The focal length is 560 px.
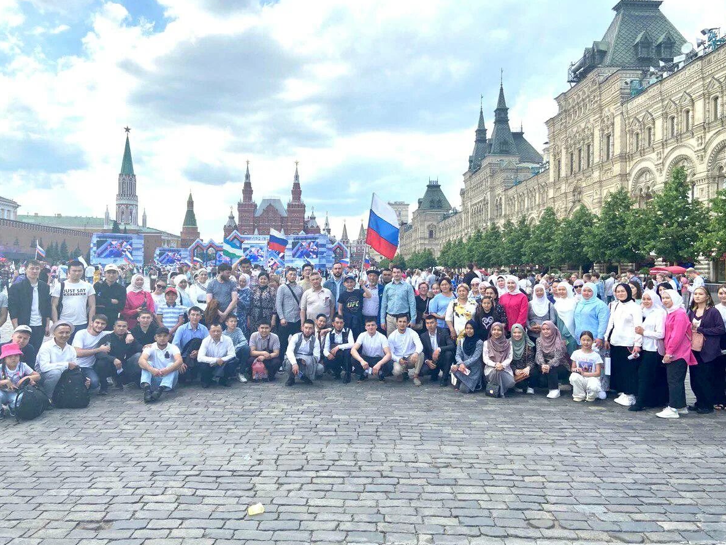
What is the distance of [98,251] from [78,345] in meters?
23.4

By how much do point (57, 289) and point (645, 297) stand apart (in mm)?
9406

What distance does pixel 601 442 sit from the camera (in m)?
6.62

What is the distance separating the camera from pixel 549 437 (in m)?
6.80

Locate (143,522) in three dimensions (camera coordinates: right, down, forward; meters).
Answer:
(-1.77, 2.01, 4.52)

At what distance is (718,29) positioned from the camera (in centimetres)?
3135

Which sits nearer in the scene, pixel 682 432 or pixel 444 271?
pixel 682 432

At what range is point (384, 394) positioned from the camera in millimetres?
9077

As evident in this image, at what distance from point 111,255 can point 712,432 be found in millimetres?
29454

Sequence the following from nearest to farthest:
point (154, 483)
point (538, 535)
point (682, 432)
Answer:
point (538, 535) < point (154, 483) < point (682, 432)

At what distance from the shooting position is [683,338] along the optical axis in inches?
309

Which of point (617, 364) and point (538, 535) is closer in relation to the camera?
point (538, 535)

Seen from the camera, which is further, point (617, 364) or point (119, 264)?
point (119, 264)

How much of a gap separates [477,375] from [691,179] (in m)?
28.0

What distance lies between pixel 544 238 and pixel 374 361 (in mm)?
35183

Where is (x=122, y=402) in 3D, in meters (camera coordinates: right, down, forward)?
(-3.61, 1.96, 8.42)

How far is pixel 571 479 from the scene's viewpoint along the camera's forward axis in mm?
5461

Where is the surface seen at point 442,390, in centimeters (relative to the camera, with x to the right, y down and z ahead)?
(135, 199, 952)

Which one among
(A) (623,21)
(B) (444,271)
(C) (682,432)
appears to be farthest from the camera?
(A) (623,21)

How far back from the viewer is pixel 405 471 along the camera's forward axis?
18.5 feet

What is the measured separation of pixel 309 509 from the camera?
4758 mm

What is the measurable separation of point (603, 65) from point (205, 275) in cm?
4051

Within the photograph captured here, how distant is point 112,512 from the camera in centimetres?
468
